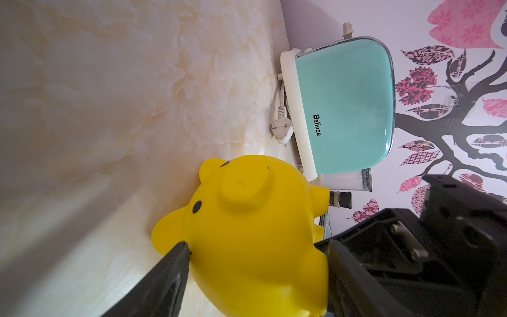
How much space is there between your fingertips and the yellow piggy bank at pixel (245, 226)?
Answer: roughly 0.6in
